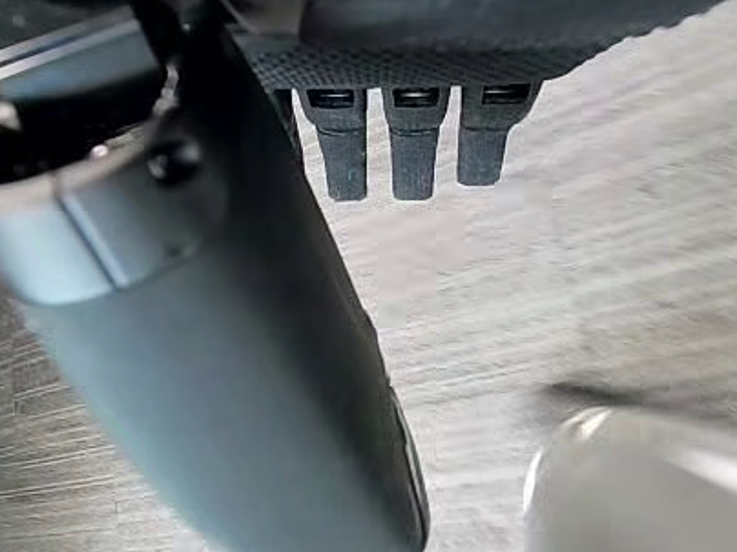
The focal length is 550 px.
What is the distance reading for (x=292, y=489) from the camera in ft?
0.255

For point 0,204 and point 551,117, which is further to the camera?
point 551,117

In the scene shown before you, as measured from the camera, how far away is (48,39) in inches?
2.23

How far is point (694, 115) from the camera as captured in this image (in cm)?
54.8

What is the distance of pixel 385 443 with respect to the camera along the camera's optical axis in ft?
0.280

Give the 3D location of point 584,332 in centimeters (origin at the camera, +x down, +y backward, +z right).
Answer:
(6.2, -58.7, 23.2)

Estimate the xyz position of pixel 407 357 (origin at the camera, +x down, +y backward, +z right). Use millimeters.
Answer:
(102, -681, 48)

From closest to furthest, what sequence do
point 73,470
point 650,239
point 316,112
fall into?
point 316,112 → point 650,239 → point 73,470

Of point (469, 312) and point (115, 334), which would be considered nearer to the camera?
point (115, 334)

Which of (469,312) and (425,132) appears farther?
(469,312)

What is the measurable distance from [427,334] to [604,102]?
1.093 feet

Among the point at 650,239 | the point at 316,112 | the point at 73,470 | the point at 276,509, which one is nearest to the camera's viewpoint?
the point at 276,509

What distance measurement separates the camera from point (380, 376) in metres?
0.089

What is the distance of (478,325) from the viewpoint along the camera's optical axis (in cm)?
64.2

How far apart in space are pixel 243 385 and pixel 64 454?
1.047 meters

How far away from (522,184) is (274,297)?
0.604 metres

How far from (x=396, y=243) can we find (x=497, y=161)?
551mm

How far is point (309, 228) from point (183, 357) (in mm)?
22

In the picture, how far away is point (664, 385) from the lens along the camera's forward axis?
21.53 inches

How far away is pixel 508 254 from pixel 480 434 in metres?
0.209

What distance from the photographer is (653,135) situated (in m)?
0.565

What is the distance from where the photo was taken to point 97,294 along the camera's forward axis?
0.060 m

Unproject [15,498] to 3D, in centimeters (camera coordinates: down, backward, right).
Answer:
(38.6, -99.3, -61.2)
